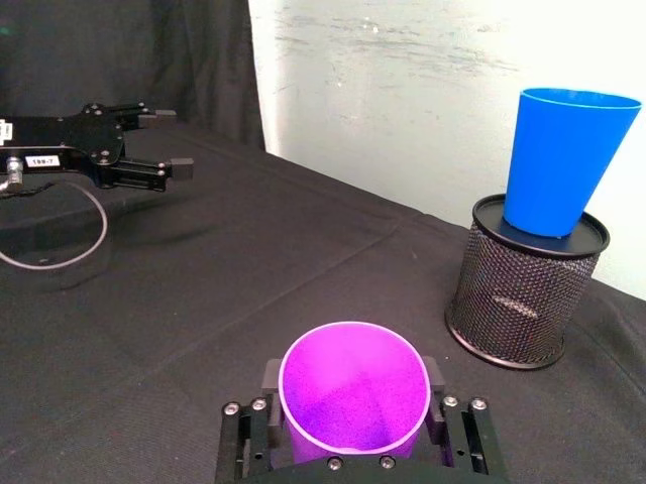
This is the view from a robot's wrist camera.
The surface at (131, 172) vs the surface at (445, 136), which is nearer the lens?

Looks like the surface at (131, 172).

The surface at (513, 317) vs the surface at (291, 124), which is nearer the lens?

Looks like the surface at (513, 317).

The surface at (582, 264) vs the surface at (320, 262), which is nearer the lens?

Looks like the surface at (582, 264).

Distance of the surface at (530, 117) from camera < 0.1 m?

No

